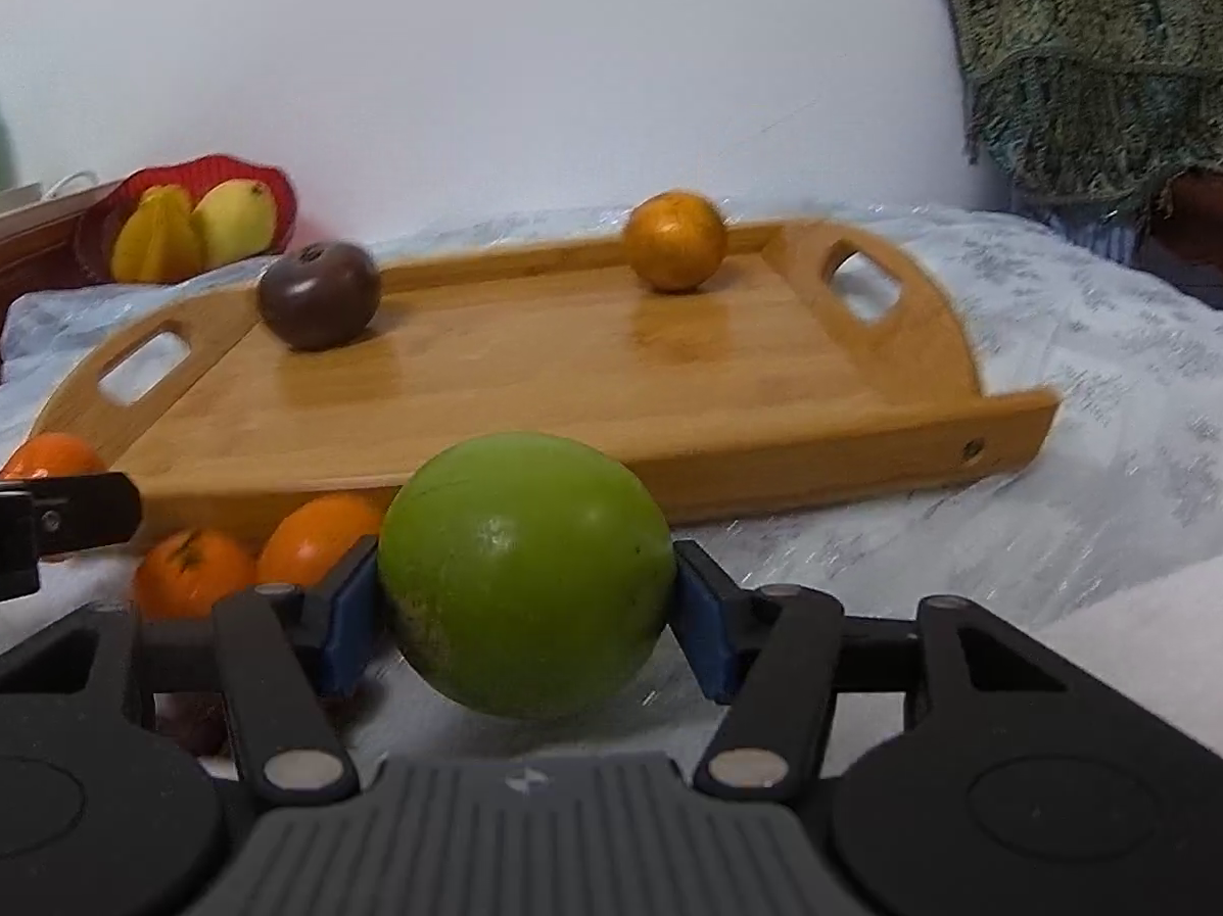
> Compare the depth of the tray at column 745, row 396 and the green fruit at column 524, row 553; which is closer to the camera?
the green fruit
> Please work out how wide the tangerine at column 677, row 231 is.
4.9 centimetres
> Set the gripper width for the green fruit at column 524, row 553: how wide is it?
4.8 centimetres
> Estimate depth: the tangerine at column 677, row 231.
35.1 centimetres
